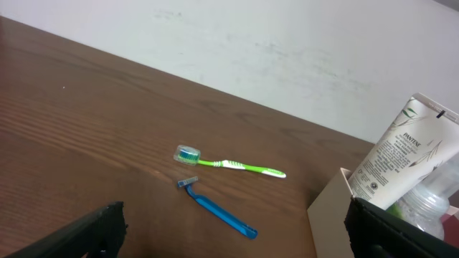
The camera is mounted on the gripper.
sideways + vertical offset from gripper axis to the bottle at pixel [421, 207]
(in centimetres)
The sideways and vertical offset from the gripper's axis to the bottle at pixel [421, 207] is 20.2 centimetres right and 10.9 centimetres down.
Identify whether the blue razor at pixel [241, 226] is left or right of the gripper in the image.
Right, no doubt.
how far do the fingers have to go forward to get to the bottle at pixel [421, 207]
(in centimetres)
11.3 centimetres along the approach axis.
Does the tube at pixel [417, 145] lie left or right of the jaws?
Easy: right.
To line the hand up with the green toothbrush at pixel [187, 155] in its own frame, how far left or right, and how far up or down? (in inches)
It's 2.5 inches left and 4.4 inches down in the gripper's frame.
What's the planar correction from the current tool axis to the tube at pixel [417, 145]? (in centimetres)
Aligning the claw with the tube at pixel [417, 145] in the gripper's frame takes 18.6 centimetres right and 4.4 centimetres down.
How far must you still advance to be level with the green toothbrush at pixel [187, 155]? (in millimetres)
The green toothbrush at pixel [187, 155]: 219 millimetres.
